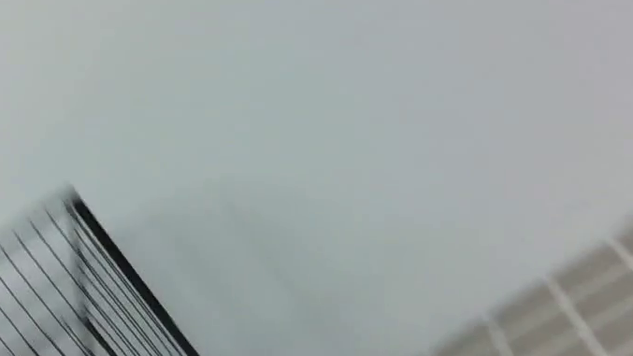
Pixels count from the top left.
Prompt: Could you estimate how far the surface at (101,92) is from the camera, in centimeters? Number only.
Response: 54.7

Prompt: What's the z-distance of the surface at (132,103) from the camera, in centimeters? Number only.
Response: 55.1

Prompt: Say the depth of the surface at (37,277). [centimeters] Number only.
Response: 57.7

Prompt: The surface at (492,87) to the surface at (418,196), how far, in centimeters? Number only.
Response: 8.5

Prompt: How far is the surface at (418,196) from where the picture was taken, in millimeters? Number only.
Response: 580

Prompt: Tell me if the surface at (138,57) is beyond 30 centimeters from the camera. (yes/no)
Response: yes

